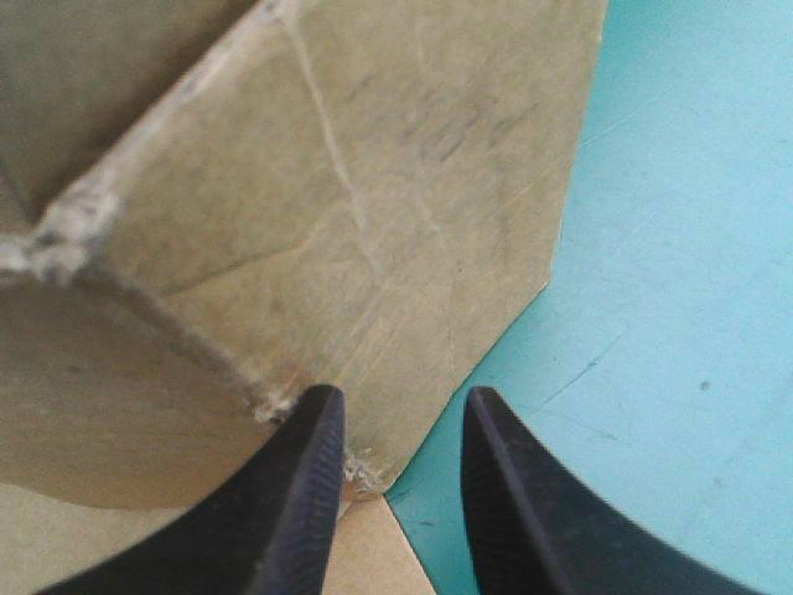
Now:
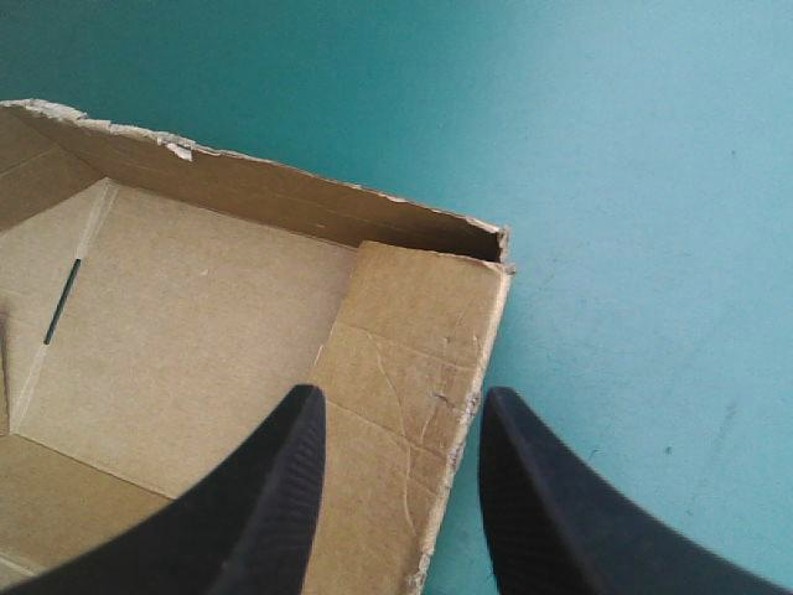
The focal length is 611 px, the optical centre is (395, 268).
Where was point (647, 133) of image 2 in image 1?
out of view
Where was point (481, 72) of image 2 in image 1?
out of view
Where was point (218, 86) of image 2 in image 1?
out of view
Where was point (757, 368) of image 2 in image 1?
out of view
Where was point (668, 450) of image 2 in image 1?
[703, 386]
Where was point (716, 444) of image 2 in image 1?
[774, 393]
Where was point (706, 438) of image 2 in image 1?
[760, 381]
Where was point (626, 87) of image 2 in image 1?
out of view
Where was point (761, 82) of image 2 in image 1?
out of view
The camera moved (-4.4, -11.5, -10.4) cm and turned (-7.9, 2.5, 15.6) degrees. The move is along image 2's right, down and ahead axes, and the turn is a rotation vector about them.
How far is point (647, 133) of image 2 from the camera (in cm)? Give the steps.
Match in image 1: out of view, so can't triangulate
Depth by eye ≈ 36.4 cm
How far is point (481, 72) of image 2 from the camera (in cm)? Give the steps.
Match in image 1: out of view, so can't triangulate
Depth by eye ≈ 38.9 cm
